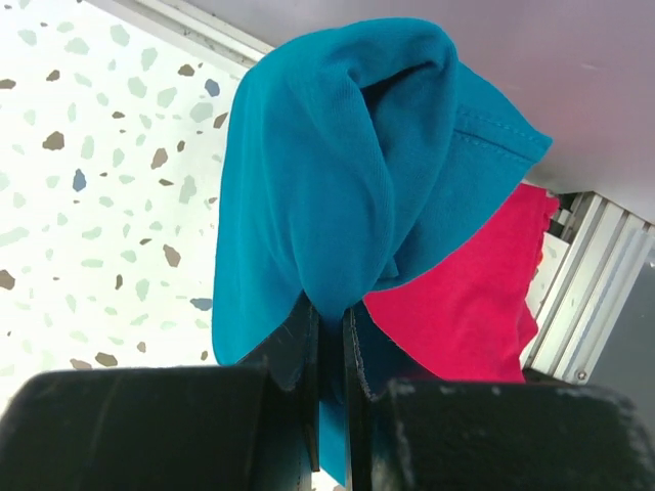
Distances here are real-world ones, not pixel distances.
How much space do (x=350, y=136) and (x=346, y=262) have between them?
37 millimetres

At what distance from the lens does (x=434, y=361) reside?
34.5 cm

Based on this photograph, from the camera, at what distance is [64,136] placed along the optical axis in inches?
13.85

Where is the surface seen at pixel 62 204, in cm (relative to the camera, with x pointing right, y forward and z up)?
(-24.5, 35.7, 4.3)

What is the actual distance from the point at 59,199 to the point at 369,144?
1.151ft

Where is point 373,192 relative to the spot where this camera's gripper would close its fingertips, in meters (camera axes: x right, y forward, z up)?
(0.012, -0.031, 0.035)

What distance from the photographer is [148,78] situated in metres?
0.357

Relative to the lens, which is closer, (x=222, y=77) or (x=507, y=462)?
(x=507, y=462)

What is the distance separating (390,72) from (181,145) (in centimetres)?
29.4

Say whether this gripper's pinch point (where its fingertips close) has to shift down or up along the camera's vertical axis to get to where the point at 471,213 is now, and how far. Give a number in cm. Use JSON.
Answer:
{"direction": "up", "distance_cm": 3.1}

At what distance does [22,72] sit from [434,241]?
0.396m

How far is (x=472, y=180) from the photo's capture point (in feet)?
0.452

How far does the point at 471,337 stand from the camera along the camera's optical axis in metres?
0.355

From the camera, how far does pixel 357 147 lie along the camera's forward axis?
0.385ft

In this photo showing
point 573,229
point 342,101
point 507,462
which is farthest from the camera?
point 573,229

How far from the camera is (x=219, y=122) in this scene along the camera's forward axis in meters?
0.369

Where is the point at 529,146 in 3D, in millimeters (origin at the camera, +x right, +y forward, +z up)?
(66, 137, 36)

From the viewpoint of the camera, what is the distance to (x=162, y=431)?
0.030m

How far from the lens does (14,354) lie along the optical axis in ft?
1.191

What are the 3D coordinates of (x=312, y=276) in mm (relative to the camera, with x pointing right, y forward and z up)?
(-7, 120, -7)

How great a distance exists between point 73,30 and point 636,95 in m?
0.430

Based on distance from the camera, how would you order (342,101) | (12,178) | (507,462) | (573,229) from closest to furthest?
(507,462) < (342,101) < (12,178) < (573,229)

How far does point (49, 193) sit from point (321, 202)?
1.130 feet

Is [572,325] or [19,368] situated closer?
[19,368]

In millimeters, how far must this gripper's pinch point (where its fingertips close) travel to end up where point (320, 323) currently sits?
38

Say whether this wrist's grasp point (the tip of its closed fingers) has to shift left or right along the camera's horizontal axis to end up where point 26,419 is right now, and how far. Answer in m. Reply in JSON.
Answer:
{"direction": "left", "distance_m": 0.023}

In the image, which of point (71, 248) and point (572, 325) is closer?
point (71, 248)
